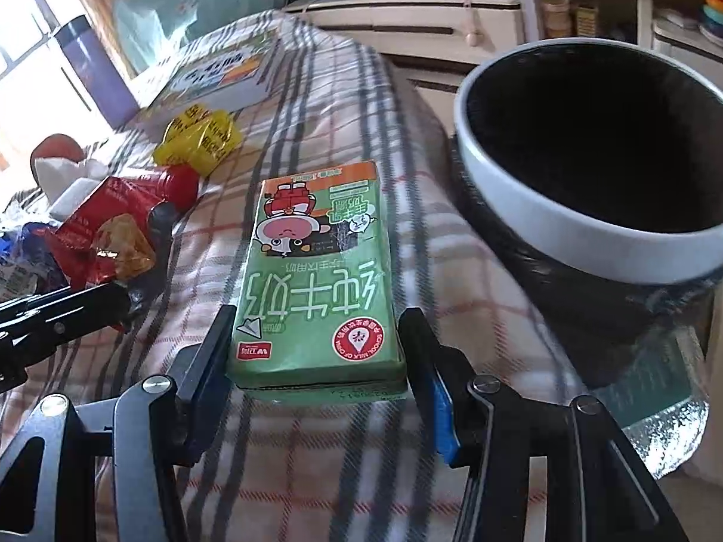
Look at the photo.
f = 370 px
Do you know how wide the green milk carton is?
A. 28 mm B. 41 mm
B
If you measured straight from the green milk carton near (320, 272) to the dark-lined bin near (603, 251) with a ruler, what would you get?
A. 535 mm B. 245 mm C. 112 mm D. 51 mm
C
